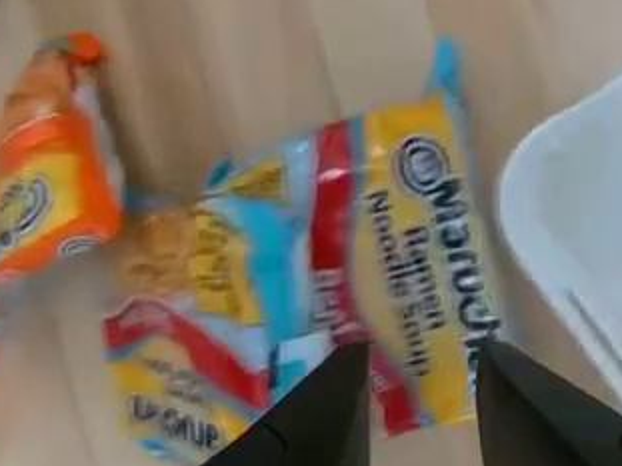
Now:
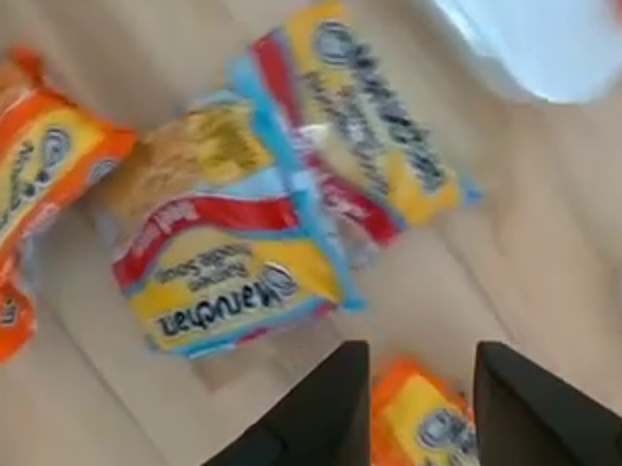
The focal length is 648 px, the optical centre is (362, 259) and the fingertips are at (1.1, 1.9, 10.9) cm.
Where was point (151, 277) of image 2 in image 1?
[130, 354]
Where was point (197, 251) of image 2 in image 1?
[172, 359]
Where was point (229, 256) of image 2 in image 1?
[198, 387]
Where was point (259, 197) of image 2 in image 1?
[233, 353]
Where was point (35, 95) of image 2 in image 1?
[48, 120]
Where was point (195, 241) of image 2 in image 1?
[170, 350]
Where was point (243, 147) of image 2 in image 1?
[232, 288]
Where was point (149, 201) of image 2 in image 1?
[135, 285]
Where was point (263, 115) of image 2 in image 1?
[267, 257]
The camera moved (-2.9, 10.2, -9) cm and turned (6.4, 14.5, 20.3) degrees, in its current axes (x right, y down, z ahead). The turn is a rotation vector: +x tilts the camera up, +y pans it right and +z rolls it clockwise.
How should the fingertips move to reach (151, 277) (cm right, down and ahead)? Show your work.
In image 1: (130, 354)
Lens distortion: small
Without the rotation = (130, 354) rotated by (-6.4, -14.5, -20.3) degrees = (-14, 566)
Parallax in y = 566 - 277 = 289 px
Pixels from centre = 566 - 259 = 307 px
Depth = (focal length * move down - pixels from centre * move ahead) / parallax = (648 * 10.2 - 307 * (-9)) / 289 = (6609.6 - (-2763)) / 289 = 9372.6 / 289 = 32.4 cm
Right of the camera = (x - centre x) * depth / focal length = (151 - 362) * 32.4 / 648 = -10.5 cm
Down from the camera = (y - centre y) * depth / focal length = (277 - 259) * 32.4 / 648 = 0.9 cm
From the fingertips = (right, down, depth) - fingertips = (-10.5, 0.9, 32.4) - (1.1, 1.9, 10.9) = (-11.6, -1.0, 21.5) cm
If I closed now, would that point be between the fingertips? no
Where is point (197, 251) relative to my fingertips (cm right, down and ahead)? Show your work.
In image 1: (172, 359)
Lens distortion: small
Without the rotation = (172, 359) rotated by (-6.4, -14.5, -20.3) degrees = (39, 549)
Parallax in y = 549 - 251 = 298 px
Pixels from centre = 549 - 259 = 290 px
Depth = (focal length * move down - pixels from centre * move ahead) / parallax = (648 * 10.2 - 290 * (-9)) / 298 = (6609.6 - (-2610)) / 298 = 9219.6 / 298 = 30.9 cm
Right of the camera = (x - centre x) * depth / focal length = (197 - 362) * 30.9 / 648 = -7.9 cm
Down from the camera = (y - centre y) * depth / focal length = (251 - 259) * 30.9 / 648 = -0.4 cm
From the fingertips = (right, down, depth) - fingertips = (-7.9, -0.4, 30.9) - (1.1, 1.9, 10.9) = (-9.0, -2.3, 20.0) cm
If I closed now, would that point be between the fingertips? no
